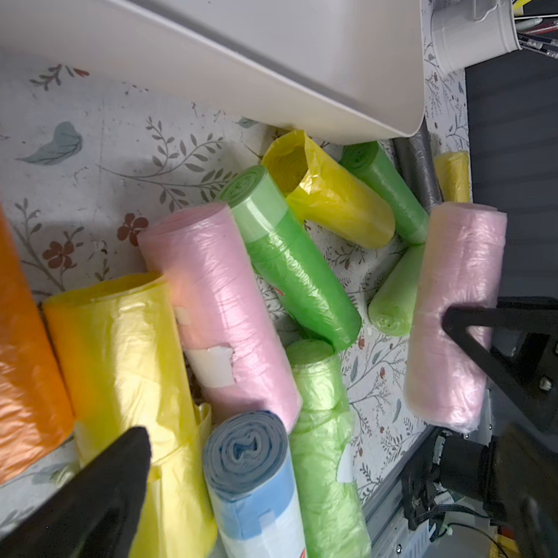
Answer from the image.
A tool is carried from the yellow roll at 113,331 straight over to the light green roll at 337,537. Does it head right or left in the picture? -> right
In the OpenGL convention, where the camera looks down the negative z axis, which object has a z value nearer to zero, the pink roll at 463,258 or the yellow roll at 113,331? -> the yellow roll
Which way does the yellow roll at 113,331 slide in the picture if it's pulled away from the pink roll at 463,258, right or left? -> left
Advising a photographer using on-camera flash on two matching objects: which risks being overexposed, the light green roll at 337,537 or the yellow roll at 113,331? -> the yellow roll
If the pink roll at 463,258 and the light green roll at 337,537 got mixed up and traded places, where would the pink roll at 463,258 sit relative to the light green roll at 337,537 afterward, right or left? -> left
